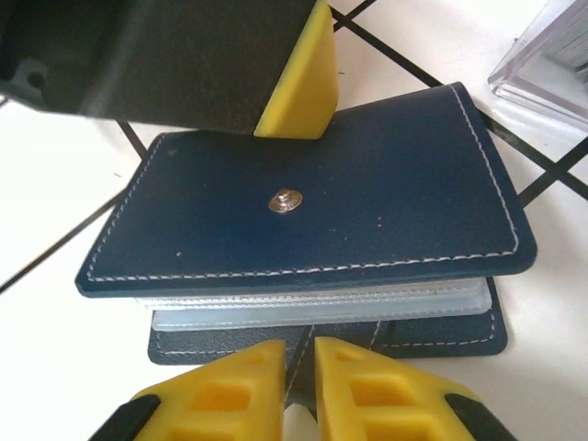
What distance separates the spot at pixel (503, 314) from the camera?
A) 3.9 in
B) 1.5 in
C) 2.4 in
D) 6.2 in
A)
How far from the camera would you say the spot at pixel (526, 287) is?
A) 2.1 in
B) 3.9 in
B)
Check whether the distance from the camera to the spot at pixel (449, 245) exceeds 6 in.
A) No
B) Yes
A)
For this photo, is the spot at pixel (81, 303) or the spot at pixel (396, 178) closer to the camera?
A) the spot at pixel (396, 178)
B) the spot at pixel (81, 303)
A)
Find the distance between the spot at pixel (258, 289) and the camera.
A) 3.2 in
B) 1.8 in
A)
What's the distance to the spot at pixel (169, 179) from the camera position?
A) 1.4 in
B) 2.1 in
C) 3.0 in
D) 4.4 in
D)
